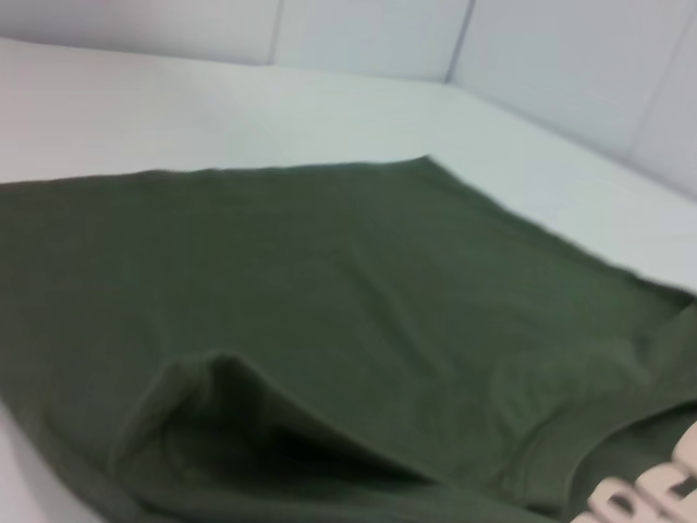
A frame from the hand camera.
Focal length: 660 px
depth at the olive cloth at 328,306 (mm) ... 430
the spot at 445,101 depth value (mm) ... 1109
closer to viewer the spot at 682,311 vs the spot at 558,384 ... spot at 558,384
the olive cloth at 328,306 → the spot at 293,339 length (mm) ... 50
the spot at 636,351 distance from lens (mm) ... 475
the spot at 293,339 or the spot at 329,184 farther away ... spot at 329,184
